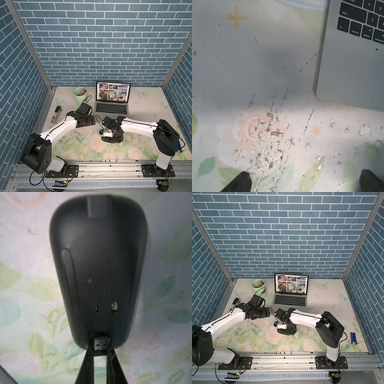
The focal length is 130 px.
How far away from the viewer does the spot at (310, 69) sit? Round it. 17 centimetres
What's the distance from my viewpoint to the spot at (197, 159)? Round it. 17 centimetres
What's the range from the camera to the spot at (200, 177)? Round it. 17 centimetres
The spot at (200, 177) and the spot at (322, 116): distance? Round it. 17 centimetres
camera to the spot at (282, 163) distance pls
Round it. 18 centimetres
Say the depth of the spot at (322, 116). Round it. 18 centimetres
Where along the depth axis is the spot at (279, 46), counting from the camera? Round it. 17 centimetres
